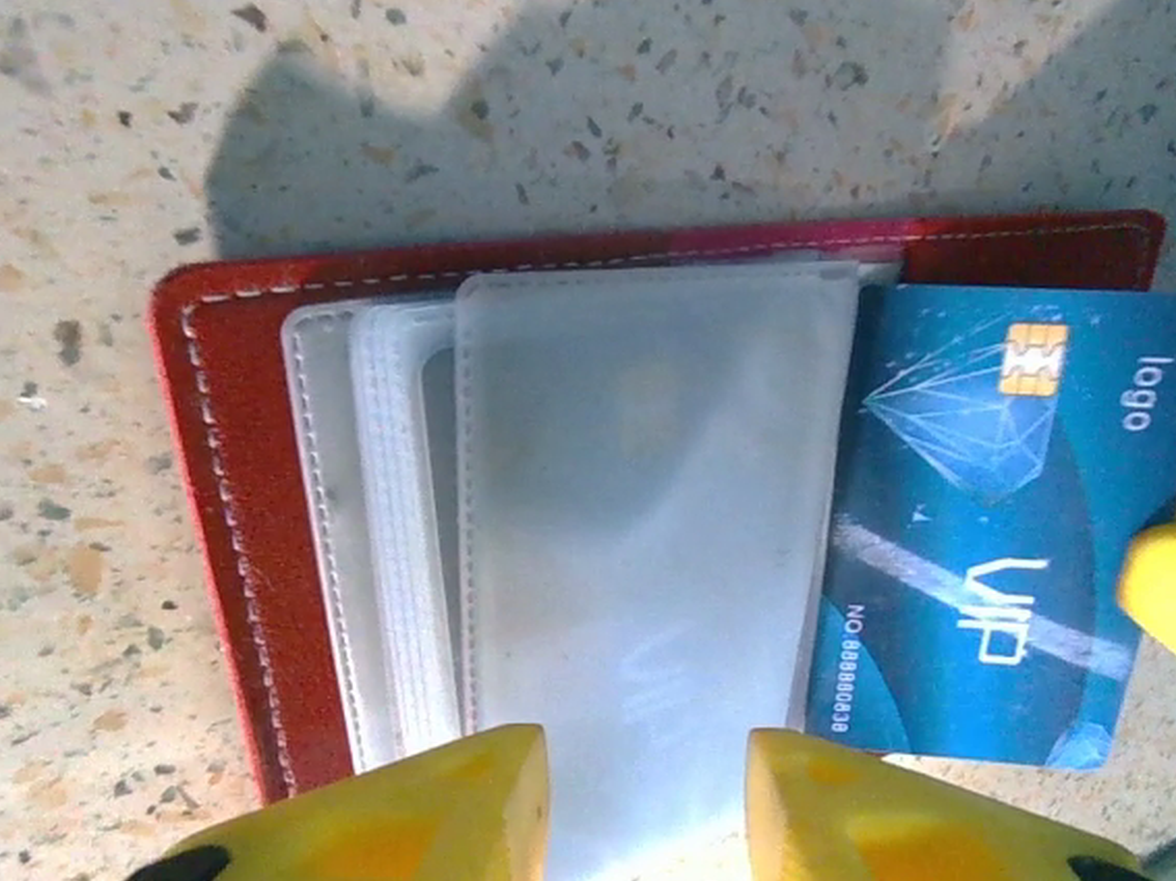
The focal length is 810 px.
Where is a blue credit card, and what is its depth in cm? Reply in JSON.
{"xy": [998, 537], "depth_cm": 12.7}
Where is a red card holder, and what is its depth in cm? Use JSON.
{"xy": [220, 496], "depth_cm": 8.9}
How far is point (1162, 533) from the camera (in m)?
0.123
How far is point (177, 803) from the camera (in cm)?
10.1
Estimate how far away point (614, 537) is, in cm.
10.6
